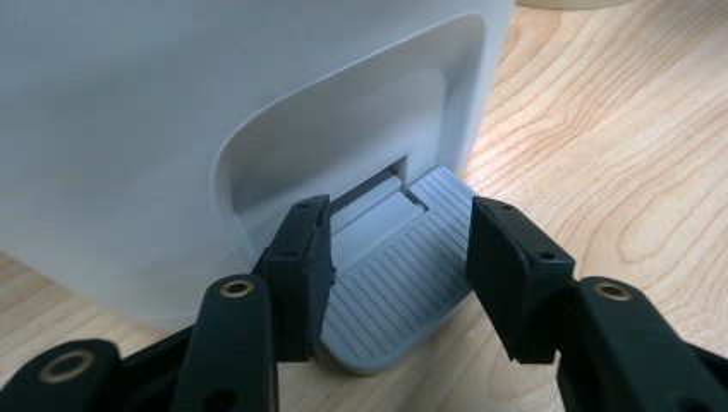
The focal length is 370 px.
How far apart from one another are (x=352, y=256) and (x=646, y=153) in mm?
136

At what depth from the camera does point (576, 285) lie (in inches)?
2.57

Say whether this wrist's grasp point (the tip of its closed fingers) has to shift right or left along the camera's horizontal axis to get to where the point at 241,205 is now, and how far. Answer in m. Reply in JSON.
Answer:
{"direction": "left", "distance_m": 0.036}

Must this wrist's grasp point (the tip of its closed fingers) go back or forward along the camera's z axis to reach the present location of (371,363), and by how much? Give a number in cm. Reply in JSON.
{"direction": "back", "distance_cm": 2.3}

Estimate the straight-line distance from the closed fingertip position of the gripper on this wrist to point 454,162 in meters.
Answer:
0.033

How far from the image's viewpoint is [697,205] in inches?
5.35

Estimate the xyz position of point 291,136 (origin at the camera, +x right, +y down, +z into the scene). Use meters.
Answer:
(-0.015, -0.014, 0.075)

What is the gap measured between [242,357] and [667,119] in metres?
0.200

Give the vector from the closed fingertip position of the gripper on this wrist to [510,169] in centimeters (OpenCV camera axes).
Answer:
(5.0, -2.3, 3.9)

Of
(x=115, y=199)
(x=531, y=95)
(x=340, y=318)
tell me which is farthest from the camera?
(x=531, y=95)

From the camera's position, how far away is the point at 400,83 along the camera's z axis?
90mm

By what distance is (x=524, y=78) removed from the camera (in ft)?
0.628

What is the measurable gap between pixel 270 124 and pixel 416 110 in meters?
0.051

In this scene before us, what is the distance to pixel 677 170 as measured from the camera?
5.78 inches

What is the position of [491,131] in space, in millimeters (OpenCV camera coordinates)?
(57, -34, 168)

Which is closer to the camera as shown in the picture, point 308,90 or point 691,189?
point 308,90

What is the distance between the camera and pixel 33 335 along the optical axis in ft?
0.395

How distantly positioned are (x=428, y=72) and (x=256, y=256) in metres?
0.062

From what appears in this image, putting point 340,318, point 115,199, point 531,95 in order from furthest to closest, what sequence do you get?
1. point 531,95
2. point 340,318
3. point 115,199

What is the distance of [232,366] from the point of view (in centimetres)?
4.9

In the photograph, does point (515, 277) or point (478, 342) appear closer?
point (515, 277)

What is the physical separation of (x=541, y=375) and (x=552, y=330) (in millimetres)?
45

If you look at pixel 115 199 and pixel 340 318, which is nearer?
pixel 115 199

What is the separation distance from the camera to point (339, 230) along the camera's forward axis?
0.342 feet

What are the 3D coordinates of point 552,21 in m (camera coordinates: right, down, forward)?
(0.115, -0.113, 0.227)

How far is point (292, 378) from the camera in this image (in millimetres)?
107

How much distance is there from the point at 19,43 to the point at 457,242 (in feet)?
0.310
